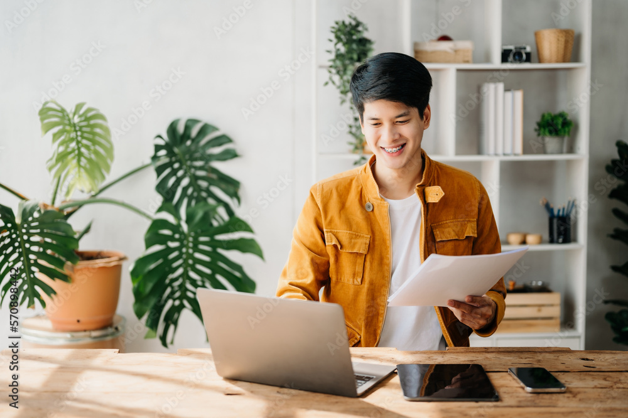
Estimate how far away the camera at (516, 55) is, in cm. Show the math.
Endpoints: (501, 54), (531, 54)
Actual size ≈ 15.8 cm
Size in pixels = 531 − 501 = 30 px
Focal length ≈ 520 px
Distance from the camera = focal length × actual size / size in pixels = 520 × 15.8 / 30 = 273.9 cm
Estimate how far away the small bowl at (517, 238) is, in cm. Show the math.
Endpoints: (506, 238), (525, 238)
Actual size ≈ 10.2 cm
Size in pixels = 525 − 506 = 19 px
Distance from the camera = focal length × actual size / size in pixels = 520 × 10.2 / 19 = 279.2 cm
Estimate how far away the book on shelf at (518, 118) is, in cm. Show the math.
Endpoints: (517, 90), (517, 154)
Actual size ≈ 33.7 cm
Size in pixels = 154 − 90 = 64 px
Distance from the camera = focal length × actual size / size in pixels = 520 × 33.7 / 64 = 273.8 cm
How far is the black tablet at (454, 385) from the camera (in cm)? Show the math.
Endpoints: (399, 382), (491, 382)
Actual size ≈ 19.0 cm
Size in pixels = 491 − 399 = 92 px
Distance from the camera = focal length × actual size / size in pixels = 520 × 19.0 / 92 = 107.4 cm
